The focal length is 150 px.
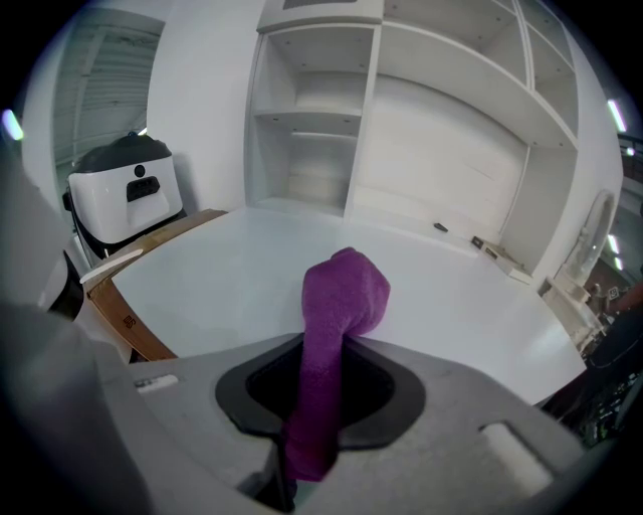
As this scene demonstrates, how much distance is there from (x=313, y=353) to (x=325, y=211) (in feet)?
1.147

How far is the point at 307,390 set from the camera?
0.075 meters

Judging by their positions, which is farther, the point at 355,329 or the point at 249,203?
the point at 249,203

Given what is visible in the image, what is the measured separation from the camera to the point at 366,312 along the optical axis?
0.349 feet

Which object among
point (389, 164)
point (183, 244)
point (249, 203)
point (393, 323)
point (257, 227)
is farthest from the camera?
point (389, 164)

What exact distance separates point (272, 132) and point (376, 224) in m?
0.398

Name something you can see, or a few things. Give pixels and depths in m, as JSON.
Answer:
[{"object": "tabletop", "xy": [231, 262], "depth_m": 0.188}, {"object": "cloth", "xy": [345, 292], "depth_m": 0.106}]

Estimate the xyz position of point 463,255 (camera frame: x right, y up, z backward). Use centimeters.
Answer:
(38.3, 1.0, -33.3)

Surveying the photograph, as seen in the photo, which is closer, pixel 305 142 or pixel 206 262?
pixel 206 262

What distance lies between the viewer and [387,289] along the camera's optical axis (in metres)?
0.125

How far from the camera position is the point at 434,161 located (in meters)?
0.409

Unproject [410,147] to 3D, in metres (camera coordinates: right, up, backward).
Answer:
(0.294, 0.384, -0.410)

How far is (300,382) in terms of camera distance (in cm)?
7.9

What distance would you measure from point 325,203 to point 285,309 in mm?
390

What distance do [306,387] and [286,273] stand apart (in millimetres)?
132

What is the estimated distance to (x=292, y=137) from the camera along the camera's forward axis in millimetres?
455

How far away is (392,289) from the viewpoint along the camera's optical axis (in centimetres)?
18.8

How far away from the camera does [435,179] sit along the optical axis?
1.435ft
